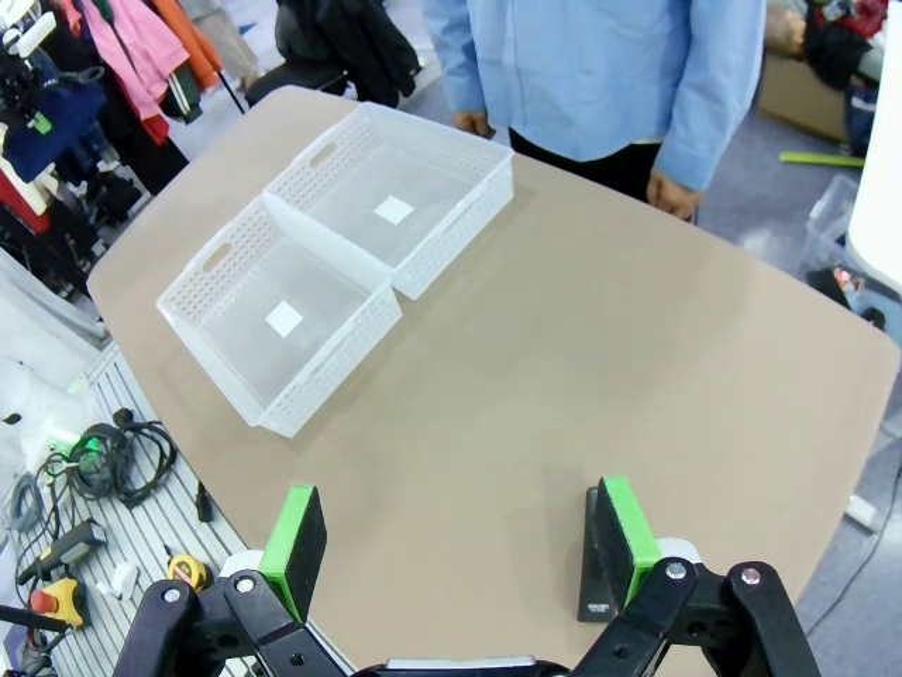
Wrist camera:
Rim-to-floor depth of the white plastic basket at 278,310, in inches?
2.9 in.
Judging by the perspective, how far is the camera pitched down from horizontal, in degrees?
57 deg.
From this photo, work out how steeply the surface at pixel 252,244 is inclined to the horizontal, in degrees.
81 deg.
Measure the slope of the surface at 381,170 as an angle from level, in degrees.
1 deg.
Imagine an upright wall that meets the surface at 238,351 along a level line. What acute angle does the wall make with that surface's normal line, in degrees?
2 deg.
